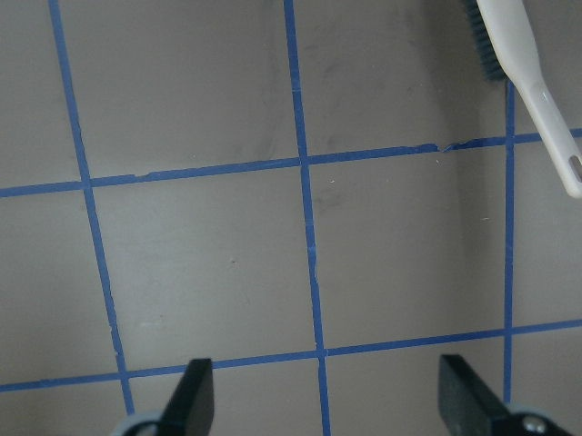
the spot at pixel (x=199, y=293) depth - 19.9 inches
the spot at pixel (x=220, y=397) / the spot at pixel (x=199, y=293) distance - 5.6 inches
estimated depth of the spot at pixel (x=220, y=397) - 21.0 inches
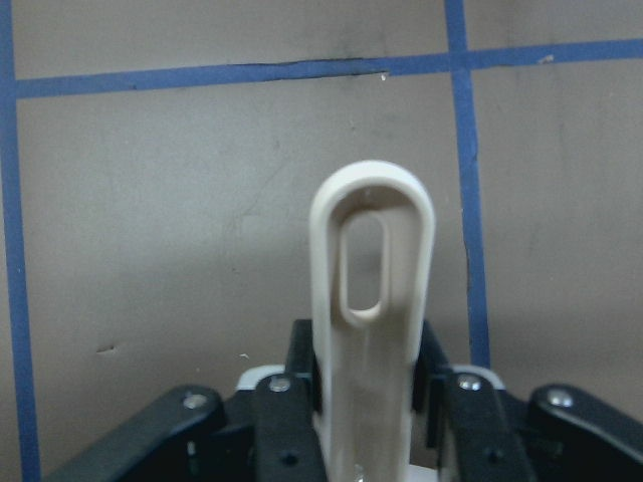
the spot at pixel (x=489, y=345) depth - 9.6 inches
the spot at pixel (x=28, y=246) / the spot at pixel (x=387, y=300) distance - 8.3 inches
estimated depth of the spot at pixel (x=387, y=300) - 5.7 inches
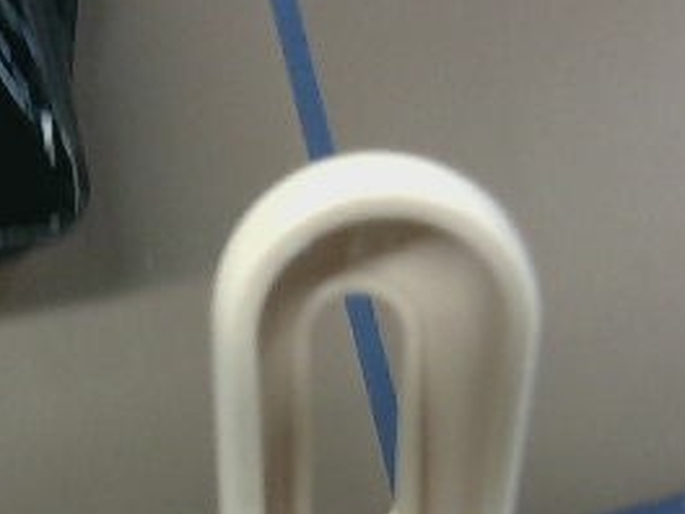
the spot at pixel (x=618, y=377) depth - 16.7 inches
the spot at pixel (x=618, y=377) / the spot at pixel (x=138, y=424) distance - 6.6 inches
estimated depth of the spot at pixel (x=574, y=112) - 17.4 inches
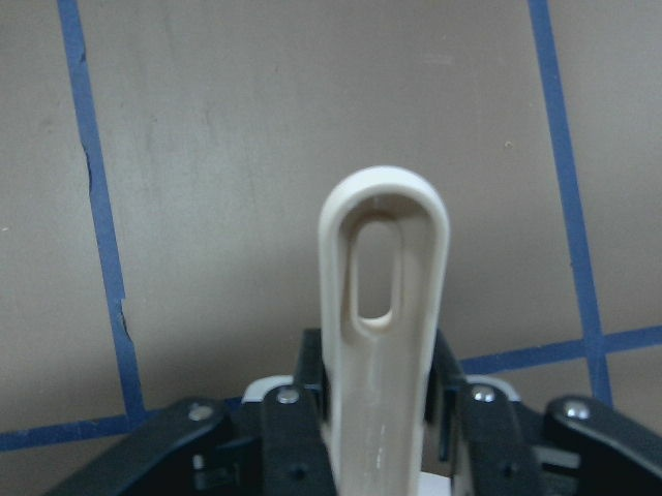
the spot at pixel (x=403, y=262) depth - 5.6 inches
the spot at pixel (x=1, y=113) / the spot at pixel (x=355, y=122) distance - 7.6 inches
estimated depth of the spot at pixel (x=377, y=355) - 6.1 inches
